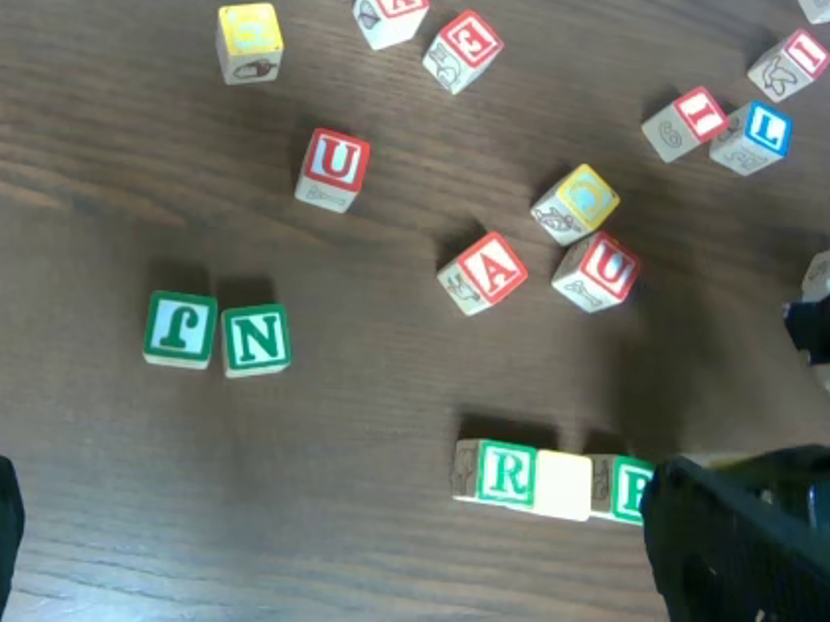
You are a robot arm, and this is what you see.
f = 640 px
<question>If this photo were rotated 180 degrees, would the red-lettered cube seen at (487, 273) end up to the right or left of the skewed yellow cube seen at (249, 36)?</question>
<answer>Left</answer>
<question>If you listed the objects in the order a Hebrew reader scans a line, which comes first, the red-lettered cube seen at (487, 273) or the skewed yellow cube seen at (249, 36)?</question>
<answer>The red-lettered cube</answer>
